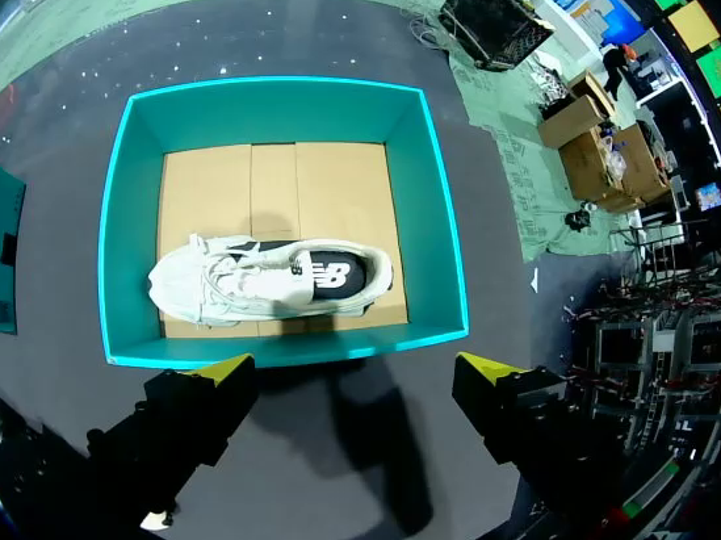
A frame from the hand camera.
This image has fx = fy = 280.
Question: What is the Euclidean distance between the surface at 357,281 and the surface at 557,239 (centimeters)?
Answer: 188.7 centimeters

Question: Depth-wise, the surface at 512,472 or the surface at 560,93: which comes first?
Answer: The surface at 512,472

Question: Please tell me the depth of the surface at 357,281 as seen from the camera. In centimeters, please.
Answer: 33.5 centimeters

